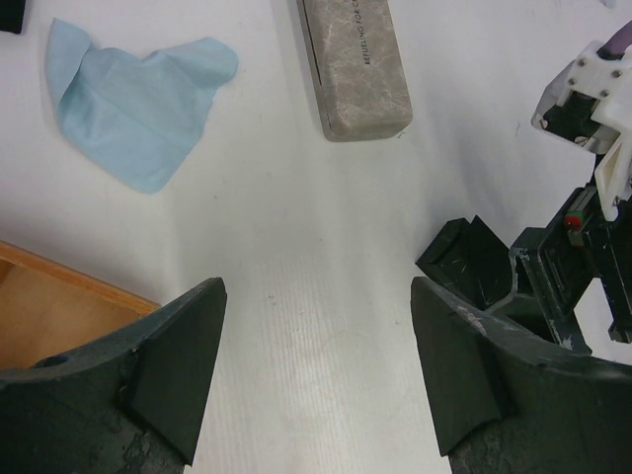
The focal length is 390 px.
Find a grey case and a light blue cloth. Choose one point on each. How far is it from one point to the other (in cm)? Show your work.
Grey case: at (362, 99), depth ≈ 28.6 cm
Light blue cloth: at (132, 113), depth ≈ 25.4 cm
Gap in the image plane ≈ 15.8 cm
Depth gap = 28.6 − 25.4 = 3.2 cm
Total distance = √(gap in the image plane² + depth gap²) = √(15.8² + 3.2²) = 16.1 cm
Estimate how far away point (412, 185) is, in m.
0.329
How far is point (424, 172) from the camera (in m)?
0.335
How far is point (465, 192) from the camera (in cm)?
34.7
